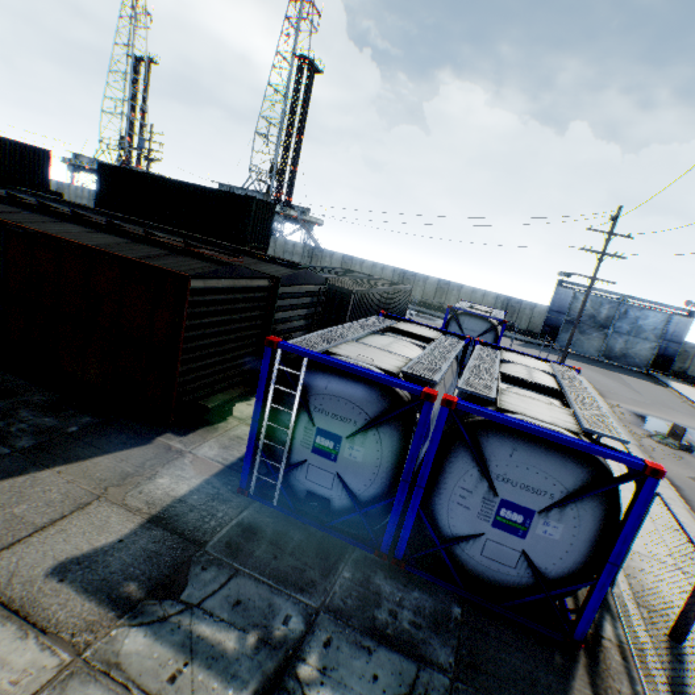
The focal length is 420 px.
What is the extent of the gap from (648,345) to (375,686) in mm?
43169

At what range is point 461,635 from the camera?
5.82m

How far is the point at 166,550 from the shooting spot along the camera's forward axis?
6139 millimetres

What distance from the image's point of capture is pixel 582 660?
5.85 metres

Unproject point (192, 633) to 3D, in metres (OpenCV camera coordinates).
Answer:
(-1.85, 3.45, 5.02)

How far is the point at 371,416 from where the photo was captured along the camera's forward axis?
6.75 metres

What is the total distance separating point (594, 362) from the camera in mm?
36793

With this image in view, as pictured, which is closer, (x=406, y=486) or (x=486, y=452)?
(x=486, y=452)

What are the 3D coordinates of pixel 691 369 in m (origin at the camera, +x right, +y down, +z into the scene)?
(31.14, 2.00, 37.31)

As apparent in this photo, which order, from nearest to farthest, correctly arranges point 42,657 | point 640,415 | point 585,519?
point 42,657 < point 585,519 < point 640,415

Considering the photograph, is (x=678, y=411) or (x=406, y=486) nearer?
(x=406, y=486)

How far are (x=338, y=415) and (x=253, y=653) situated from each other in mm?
3328

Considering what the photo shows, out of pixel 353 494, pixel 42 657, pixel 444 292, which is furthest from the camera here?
pixel 444 292

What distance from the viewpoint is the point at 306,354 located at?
22.6 ft

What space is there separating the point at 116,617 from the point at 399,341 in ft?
22.8

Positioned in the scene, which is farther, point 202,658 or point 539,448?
point 539,448

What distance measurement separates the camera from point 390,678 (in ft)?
16.4

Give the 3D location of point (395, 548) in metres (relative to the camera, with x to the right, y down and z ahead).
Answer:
(0.85, 3.53, 7.27)

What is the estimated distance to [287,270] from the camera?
1229 cm

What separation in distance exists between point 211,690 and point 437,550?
3.77 meters

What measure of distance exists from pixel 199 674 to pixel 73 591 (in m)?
1.96

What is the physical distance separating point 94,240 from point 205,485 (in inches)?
234

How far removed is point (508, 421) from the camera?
5.91 metres
